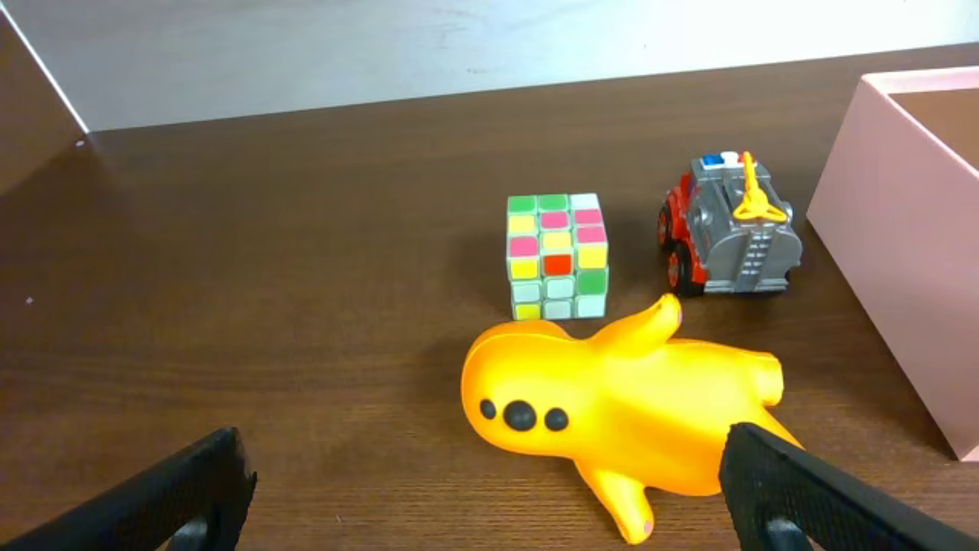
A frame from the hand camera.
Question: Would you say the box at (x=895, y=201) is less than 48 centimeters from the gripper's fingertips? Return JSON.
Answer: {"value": true}

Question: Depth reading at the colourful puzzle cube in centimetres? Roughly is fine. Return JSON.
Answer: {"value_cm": 29}

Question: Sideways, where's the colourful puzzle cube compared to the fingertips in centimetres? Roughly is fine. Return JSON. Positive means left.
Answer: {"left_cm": -4}

